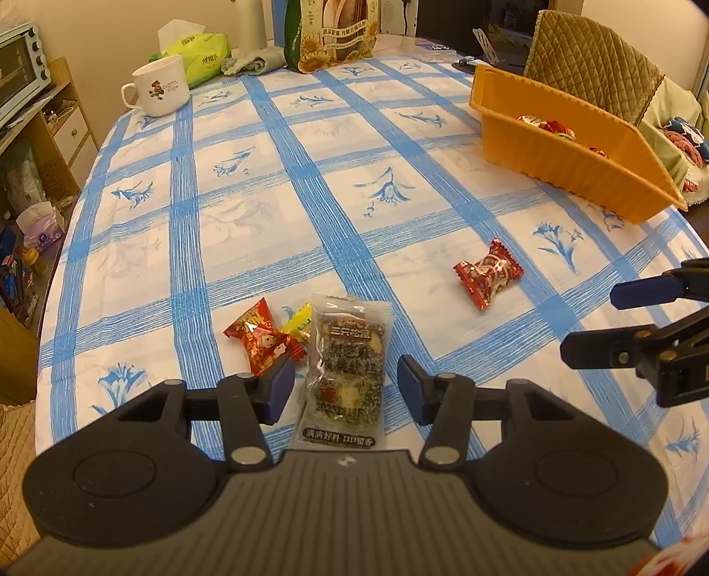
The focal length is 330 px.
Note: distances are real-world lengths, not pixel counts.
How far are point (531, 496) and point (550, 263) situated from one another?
0.768 feet

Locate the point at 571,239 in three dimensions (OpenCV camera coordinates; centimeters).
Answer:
(20.4, -3.7, 24.8)

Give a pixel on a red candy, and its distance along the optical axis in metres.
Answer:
(262,341), 0.176 metres

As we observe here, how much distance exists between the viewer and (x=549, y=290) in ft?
0.70

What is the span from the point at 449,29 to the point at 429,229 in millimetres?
1004

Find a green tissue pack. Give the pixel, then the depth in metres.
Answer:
(204,58), 0.457 metres

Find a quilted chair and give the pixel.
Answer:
(594, 58)

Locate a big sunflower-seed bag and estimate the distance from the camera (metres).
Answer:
(333, 31), 0.443 metres

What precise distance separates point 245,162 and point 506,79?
368 mm

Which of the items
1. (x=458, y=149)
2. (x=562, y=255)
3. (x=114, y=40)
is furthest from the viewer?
(x=114, y=40)

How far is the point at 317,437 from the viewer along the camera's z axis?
0.449ft

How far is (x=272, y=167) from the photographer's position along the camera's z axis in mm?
302

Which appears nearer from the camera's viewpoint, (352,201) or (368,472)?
(368,472)

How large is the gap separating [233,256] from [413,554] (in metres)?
0.23

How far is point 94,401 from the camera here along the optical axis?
0.16 m

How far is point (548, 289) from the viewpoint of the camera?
0.21 m

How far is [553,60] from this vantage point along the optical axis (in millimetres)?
680

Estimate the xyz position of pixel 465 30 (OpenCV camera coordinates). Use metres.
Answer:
(0.405, -0.841, 0.825)

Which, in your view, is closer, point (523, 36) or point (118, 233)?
point (118, 233)

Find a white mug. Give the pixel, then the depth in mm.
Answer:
(160, 89), 368 mm

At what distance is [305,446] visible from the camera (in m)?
0.14

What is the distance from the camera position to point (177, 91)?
39.2 centimetres
